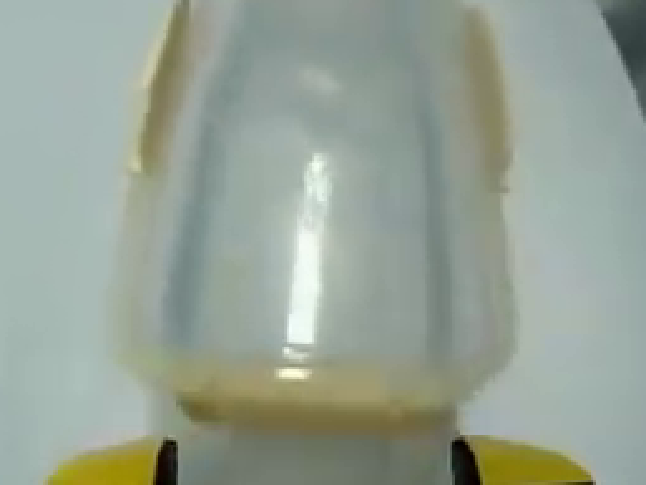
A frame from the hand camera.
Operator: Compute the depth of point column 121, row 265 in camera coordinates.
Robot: 8.5 in or so.
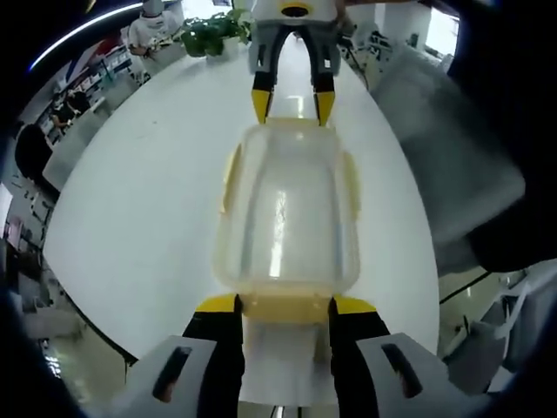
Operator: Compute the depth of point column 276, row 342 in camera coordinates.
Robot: 6.2 in or so.
